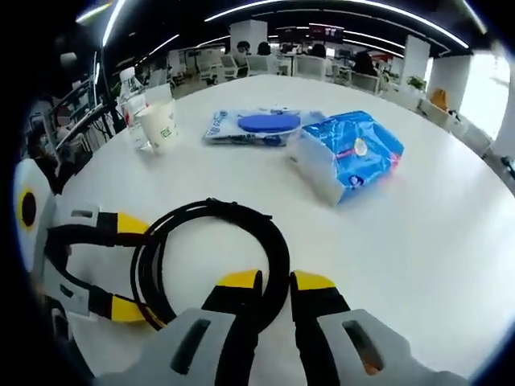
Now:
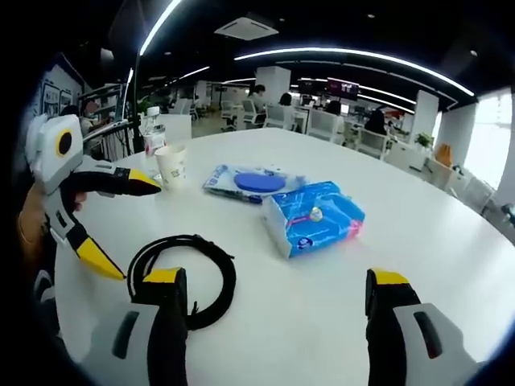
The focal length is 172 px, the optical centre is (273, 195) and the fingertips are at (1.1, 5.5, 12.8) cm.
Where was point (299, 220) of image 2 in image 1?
[344, 155]
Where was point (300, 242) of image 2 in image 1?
[351, 181]
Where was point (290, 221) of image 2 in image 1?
[336, 156]
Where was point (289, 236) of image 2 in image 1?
[338, 175]
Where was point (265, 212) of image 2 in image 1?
[291, 152]
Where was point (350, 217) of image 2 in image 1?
[389, 149]
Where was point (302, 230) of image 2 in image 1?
[350, 166]
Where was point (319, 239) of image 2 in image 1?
[368, 176]
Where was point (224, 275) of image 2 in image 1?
[266, 246]
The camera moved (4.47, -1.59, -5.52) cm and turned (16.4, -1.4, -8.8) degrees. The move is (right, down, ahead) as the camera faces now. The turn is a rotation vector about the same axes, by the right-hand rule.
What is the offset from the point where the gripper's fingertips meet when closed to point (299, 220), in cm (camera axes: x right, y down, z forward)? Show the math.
Match in image 1: (344, 155)
Lens distortion: too large to triangulate
Estimated depth ≈ 21.6 cm
Right of the camera = (x - centre x) * depth / focal length = (299 - 273) * 21.6 / 172 = 3.3 cm
Down from the camera = (y - centre y) * depth / focal length = (220 - 195) * 21.6 / 172 = 3.1 cm
Offset = (right, down, depth) - fingertips = (3.3, 3.1, 21.6) - (1.1, 5.5, 12.8) = (2.2, -2.4, 8.8) cm
Between the fingers? no
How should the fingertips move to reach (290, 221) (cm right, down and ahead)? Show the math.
Match in image 1: (336, 156)
Lens distortion: too large to triangulate
Estimated depth ≈ 21.1 cm
Right of the camera = (x - centre x) * depth / focal length = (290 - 273) * 21.1 / 172 = 2.1 cm
Down from the camera = (y - centre y) * depth / focal length = (221 - 195) * 21.1 / 172 = 3.2 cm
Offset = (right, down, depth) - fingertips = (2.1, 3.2, 21.1) - (1.1, 5.5, 12.8) = (1.0, -2.3, 8.3) cm
Between the fingers? no
